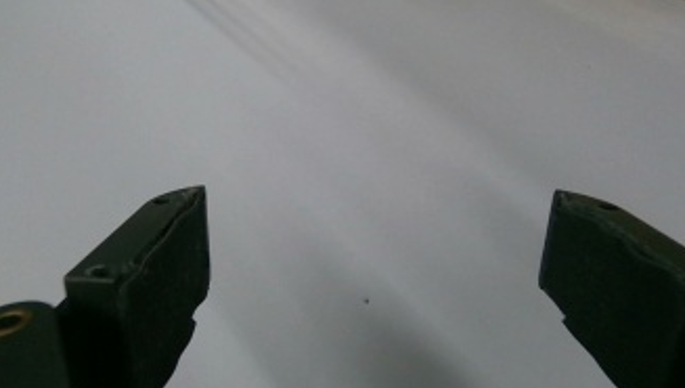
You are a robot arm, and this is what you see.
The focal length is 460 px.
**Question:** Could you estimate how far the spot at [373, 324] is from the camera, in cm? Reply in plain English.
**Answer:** The spot at [373, 324] appears at a camera distance of 15.4 centimetres.

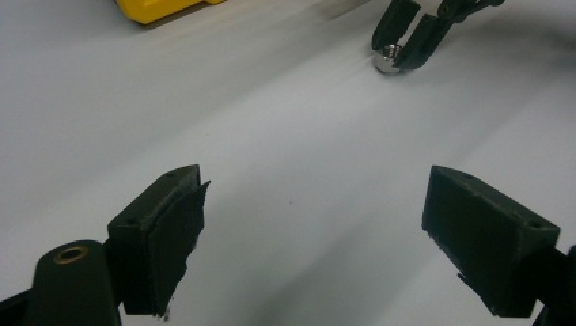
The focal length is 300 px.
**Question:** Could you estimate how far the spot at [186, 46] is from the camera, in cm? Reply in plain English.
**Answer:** The spot at [186, 46] appears at a camera distance of 25.9 centimetres.

